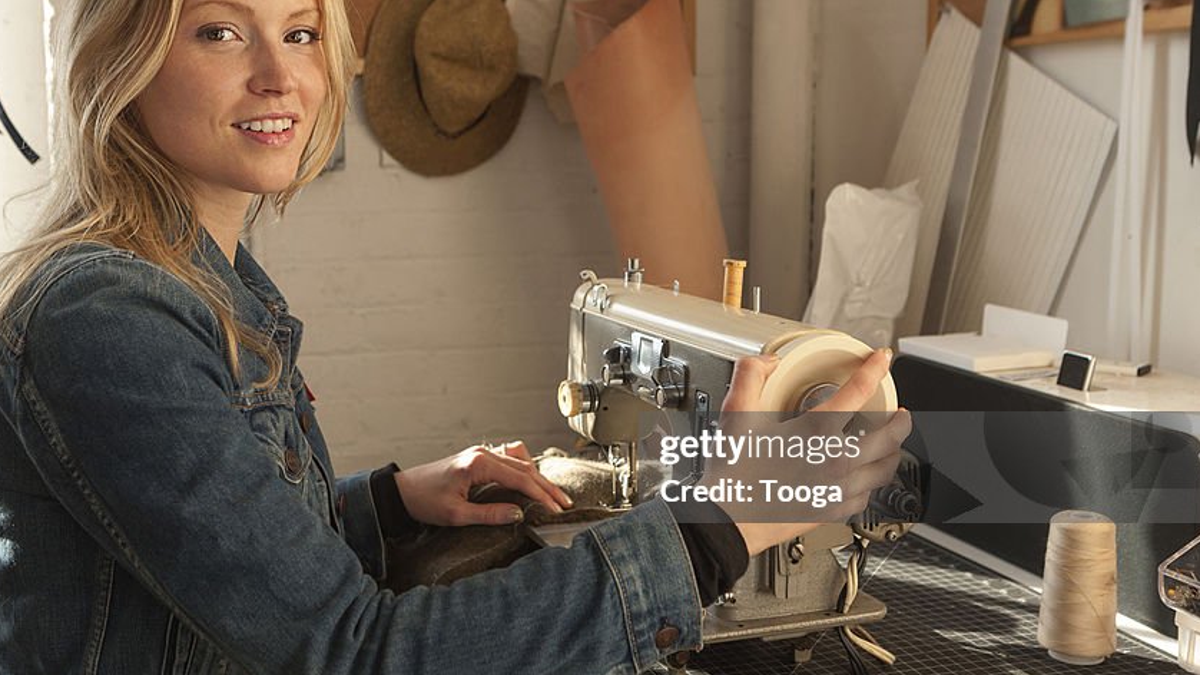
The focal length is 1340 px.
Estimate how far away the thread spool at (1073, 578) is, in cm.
149.3
